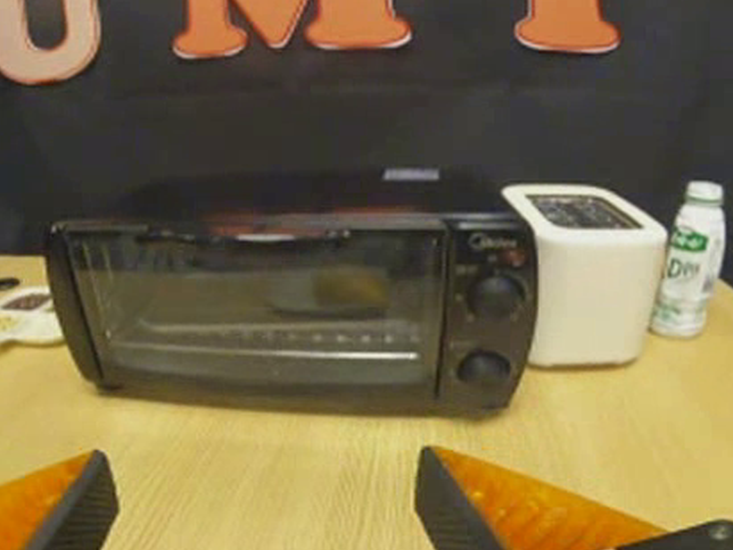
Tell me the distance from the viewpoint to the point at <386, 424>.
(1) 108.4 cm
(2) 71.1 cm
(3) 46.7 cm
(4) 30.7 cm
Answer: 3
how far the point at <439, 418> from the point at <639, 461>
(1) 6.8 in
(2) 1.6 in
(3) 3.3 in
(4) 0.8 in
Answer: 1
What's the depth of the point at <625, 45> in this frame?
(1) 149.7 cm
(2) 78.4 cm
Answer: 2
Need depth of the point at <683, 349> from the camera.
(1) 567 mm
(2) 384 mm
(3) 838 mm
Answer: 1
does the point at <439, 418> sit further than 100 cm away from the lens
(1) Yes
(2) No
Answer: 2
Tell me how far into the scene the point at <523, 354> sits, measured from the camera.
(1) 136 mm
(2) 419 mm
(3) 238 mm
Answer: 2
